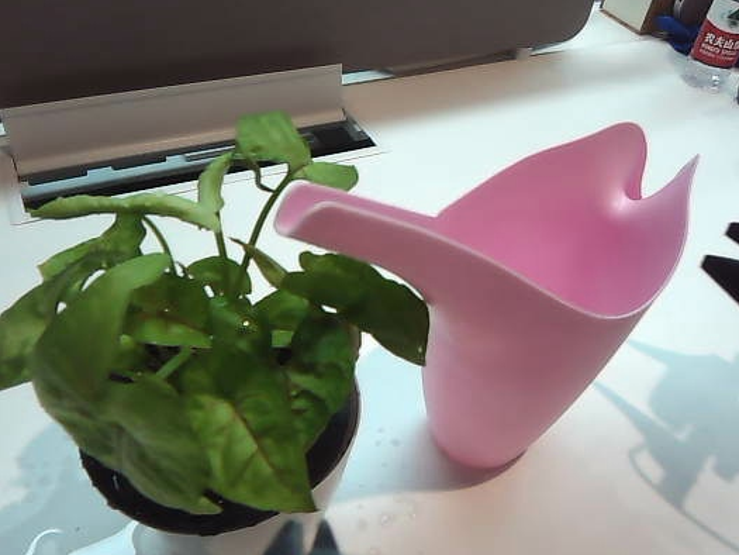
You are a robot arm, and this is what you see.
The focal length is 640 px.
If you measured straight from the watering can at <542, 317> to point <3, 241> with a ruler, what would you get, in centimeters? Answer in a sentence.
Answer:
Between the watering can at <542, 317> and point <3, 241>, the distance is 51.0 cm.
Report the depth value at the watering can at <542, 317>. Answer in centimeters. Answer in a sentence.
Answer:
In camera coordinates, the watering can at <542, 317> has a depth of 29.7 cm.
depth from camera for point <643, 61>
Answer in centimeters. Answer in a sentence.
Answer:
The z-distance from the camera to point <643, 61> is 101.5 cm.
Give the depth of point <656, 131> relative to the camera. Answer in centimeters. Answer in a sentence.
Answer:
Seen from the camera, point <656, 131> lies at a depth of 85.6 cm.
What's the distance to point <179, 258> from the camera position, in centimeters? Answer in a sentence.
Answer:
The distance between the lens and point <179, 258> is 59.2 cm.
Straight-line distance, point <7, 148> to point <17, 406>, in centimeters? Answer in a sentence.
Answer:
Point <17, 406> lies at a distance from point <7, 148> of about 35.1 cm.
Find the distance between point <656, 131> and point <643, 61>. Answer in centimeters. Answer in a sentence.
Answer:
Point <656, 131> and point <643, 61> are 22.2 cm apart.
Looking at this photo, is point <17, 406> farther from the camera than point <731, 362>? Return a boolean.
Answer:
False
